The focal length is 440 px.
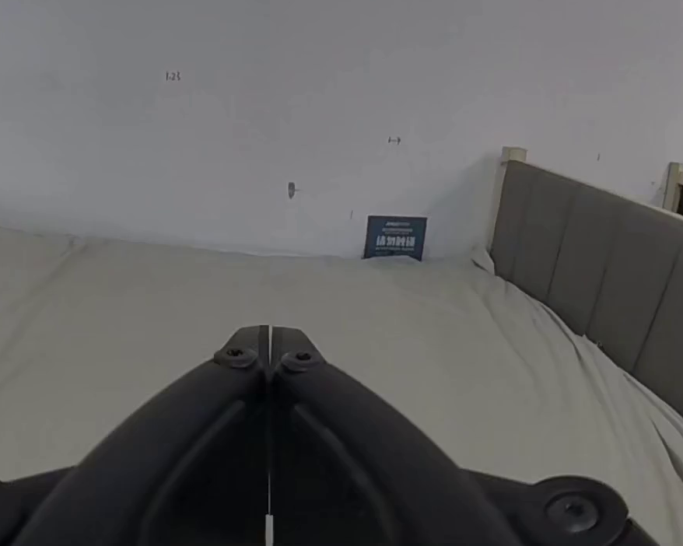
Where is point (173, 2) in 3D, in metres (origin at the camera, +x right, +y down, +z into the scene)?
(-0.425, -0.678, 0.916)

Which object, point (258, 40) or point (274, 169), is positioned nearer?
point (258, 40)

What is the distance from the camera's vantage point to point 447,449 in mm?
584

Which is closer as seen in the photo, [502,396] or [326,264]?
[502,396]

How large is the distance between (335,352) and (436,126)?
0.724 metres

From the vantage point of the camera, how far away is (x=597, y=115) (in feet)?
4.136

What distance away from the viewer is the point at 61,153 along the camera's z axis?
101.7 cm

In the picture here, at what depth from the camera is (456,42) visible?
109.1cm

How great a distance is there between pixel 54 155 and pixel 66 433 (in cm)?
87.2

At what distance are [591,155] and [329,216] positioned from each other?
0.901 meters

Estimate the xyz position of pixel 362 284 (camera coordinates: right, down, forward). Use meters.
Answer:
(0.049, 0.028, 1.065)

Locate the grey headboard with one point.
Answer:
(655, 273)

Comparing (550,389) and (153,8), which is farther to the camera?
(153,8)

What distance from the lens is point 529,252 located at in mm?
1036

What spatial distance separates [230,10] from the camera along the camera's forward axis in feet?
3.127

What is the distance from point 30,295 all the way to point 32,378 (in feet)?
0.896

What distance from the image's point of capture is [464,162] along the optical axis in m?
1.231

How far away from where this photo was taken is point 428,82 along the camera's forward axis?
44.20 inches
